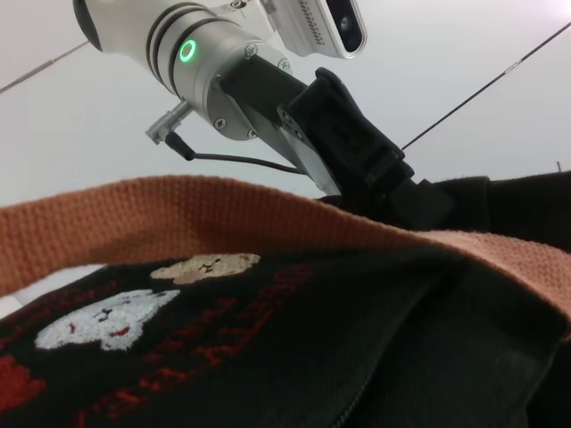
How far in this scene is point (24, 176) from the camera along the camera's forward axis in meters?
0.67

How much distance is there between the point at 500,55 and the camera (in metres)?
0.94

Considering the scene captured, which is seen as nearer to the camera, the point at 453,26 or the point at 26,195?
the point at 26,195

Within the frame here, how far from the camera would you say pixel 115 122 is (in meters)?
0.69

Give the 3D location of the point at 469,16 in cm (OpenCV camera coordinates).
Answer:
(29.0, -32.4, 88.6)

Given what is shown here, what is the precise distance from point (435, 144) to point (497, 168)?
11.4 cm

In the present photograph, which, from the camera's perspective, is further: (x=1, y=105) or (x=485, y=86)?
(x=485, y=86)

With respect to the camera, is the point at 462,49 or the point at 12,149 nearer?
the point at 12,149

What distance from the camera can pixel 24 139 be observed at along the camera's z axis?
656 mm

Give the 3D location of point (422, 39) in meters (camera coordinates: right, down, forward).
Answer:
(0.207, -0.278, 0.860)

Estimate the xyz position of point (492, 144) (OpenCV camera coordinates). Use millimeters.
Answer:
(316, -111, 853)

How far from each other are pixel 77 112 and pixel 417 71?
1.713 ft

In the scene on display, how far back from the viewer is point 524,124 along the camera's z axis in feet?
2.84

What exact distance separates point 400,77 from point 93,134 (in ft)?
1.56

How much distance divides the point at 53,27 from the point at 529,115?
70.4 centimetres

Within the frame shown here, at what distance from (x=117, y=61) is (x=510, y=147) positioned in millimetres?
584

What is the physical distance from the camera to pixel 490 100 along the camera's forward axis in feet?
3.04

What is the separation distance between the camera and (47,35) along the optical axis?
62.9 centimetres

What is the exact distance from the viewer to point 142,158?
28.53 inches

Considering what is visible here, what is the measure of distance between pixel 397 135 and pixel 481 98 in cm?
16.9

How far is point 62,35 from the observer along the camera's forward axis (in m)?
0.64
